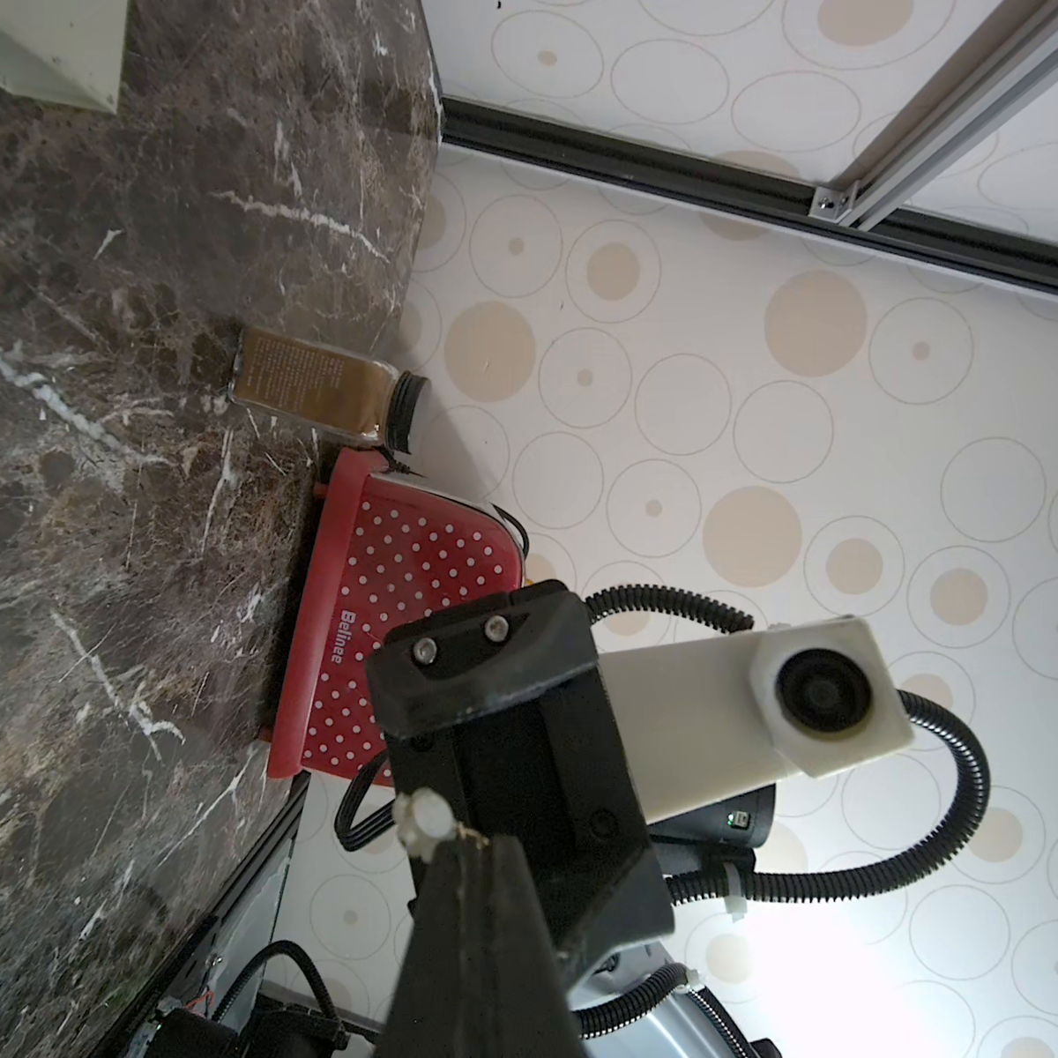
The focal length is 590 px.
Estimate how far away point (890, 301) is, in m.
0.634
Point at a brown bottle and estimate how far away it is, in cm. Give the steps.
Pixel: (347, 394)
Edges: (237, 363), (412, 417)
Size in the image = √((412 − 237)² + (417 − 363)²) = 183 px
Actual size ≈ 10.2 cm
Depth = focal length × actual size ÷ size in the image = 590 × 10.2 ÷ 183 = 32.9 cm
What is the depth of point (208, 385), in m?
0.312
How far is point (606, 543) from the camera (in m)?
0.683
